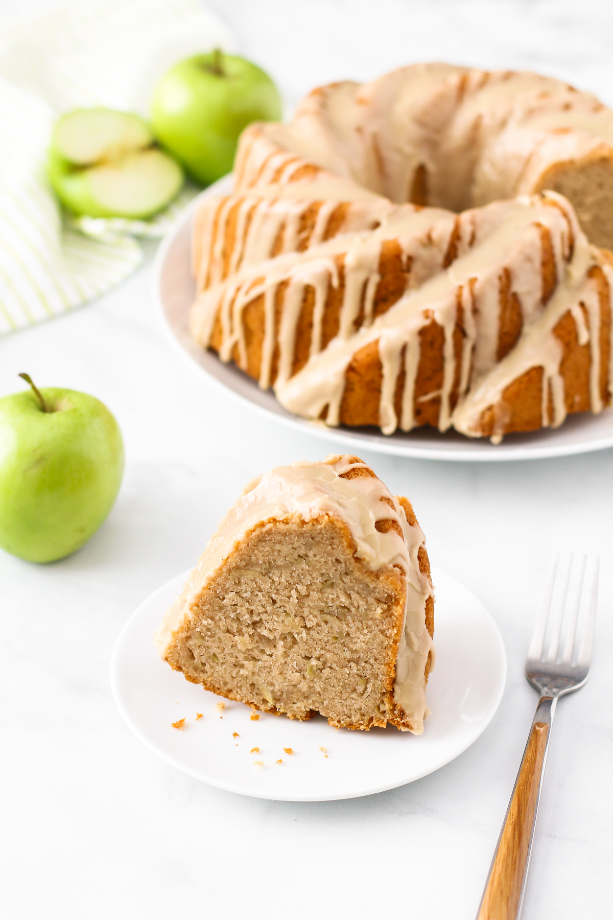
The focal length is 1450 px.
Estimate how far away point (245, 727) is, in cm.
53.4
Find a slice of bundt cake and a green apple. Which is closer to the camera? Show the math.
Slice of bundt cake: at (312, 602), depth ≈ 52.9 cm
Green apple: at (110, 165), depth ≈ 86.0 cm
Depths: 52.9 < 86.0
Answer: slice of bundt cake
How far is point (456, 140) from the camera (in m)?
0.78
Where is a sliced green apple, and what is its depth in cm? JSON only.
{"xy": [118, 184], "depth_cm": 85.9}
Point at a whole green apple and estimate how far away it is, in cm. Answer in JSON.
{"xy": [210, 110], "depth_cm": 86.9}
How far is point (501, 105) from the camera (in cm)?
76.8
